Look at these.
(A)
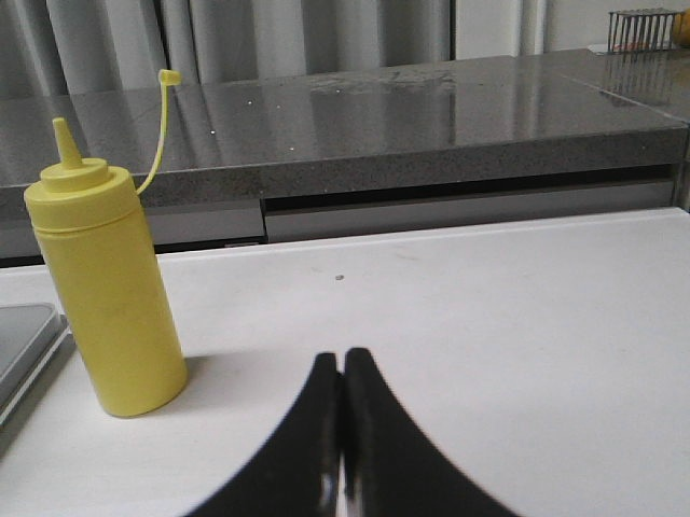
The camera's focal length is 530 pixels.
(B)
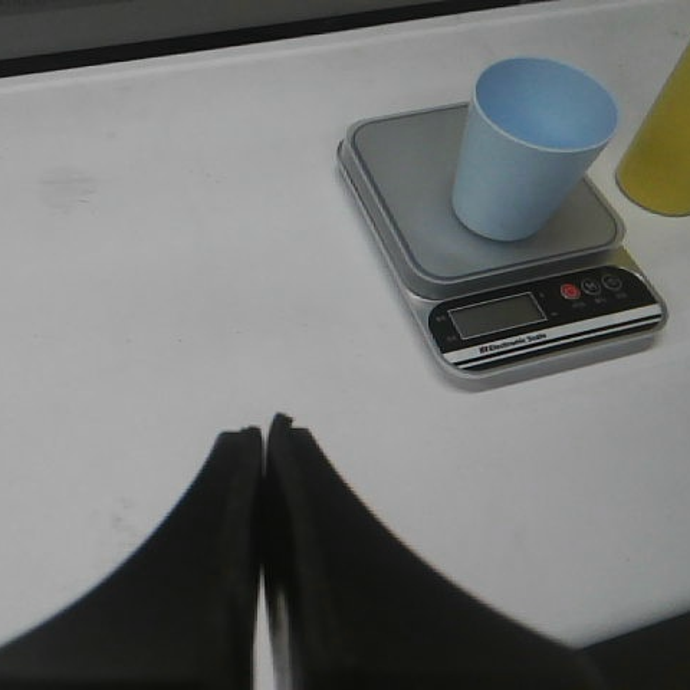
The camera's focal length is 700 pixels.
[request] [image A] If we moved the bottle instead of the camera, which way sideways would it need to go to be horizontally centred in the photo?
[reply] Right
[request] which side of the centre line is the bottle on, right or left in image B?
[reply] Right
